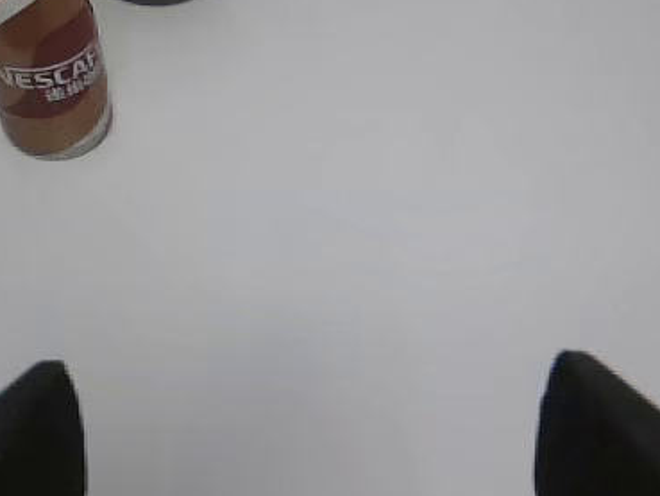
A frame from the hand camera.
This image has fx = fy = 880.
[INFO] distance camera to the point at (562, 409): 11.2 centimetres
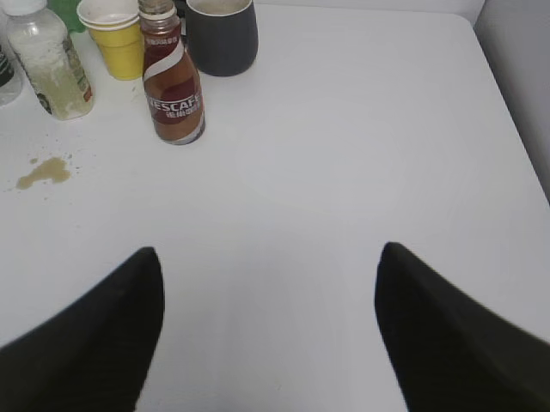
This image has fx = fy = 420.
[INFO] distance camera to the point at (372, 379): 32.2 centimetres
